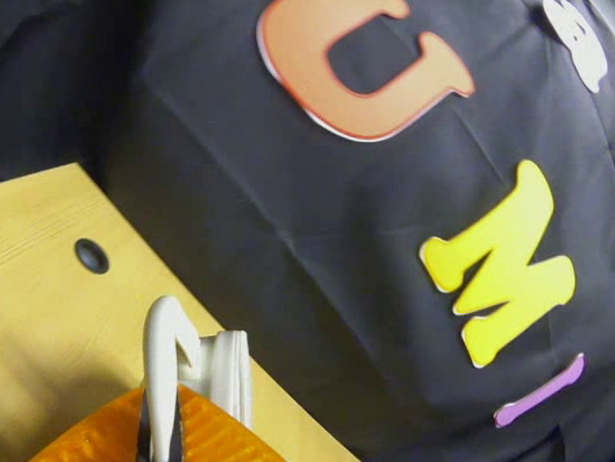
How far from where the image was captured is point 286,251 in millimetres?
533

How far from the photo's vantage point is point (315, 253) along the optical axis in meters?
0.537

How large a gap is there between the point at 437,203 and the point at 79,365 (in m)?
0.518

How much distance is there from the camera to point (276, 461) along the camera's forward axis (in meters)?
0.083

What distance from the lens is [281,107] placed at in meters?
0.476

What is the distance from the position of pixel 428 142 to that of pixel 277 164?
233mm

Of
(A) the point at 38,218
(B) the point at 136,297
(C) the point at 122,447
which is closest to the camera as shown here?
(C) the point at 122,447

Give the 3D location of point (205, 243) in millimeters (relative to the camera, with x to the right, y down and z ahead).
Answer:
(-147, 21, 519)

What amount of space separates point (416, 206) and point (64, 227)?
47.9 cm

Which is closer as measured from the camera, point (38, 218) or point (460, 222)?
point (38, 218)

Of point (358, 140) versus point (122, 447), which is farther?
point (358, 140)

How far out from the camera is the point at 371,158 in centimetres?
51.3

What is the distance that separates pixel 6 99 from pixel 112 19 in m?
0.222

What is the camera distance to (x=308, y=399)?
636 millimetres

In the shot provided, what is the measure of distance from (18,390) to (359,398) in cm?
60.0

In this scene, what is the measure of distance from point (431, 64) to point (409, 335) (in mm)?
480

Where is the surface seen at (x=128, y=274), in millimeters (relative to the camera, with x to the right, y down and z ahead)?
(-222, 63, 421)

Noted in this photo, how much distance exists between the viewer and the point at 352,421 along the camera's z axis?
66.4 centimetres

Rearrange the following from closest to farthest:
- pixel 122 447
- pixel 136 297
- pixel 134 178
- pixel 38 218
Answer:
pixel 122 447 < pixel 38 218 < pixel 136 297 < pixel 134 178

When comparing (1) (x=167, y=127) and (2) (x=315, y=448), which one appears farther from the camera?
(2) (x=315, y=448)

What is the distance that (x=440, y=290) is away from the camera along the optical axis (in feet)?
1.895

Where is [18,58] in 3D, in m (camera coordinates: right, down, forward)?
(-0.397, -0.307, 0.366)

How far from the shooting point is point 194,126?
0.463 meters
